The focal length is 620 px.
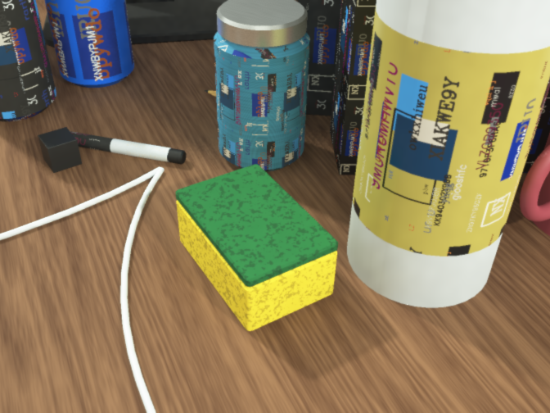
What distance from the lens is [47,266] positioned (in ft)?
1.24

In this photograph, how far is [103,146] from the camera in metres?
0.47

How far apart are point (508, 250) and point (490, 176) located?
0.11 meters

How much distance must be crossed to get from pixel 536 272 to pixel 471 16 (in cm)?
19.1

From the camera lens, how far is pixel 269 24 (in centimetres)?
39.1

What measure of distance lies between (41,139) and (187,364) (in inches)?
8.62

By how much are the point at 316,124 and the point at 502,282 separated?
207 mm

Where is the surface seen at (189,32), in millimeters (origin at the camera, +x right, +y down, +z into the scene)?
(-87, -177, 633)

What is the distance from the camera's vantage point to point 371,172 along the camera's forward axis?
328 mm

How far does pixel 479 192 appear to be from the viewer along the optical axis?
0.31m

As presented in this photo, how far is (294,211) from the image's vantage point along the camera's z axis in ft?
1.17

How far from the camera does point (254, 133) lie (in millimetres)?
432

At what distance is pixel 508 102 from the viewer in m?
0.28

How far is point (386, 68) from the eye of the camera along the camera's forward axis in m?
0.29

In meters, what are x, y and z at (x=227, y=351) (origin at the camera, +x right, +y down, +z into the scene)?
(-0.025, 0.076, 0.329)

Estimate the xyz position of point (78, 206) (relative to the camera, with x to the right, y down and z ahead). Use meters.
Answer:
(-0.132, 0.000, 0.417)

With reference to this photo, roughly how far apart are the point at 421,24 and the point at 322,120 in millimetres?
255

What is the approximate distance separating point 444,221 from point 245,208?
0.366 ft
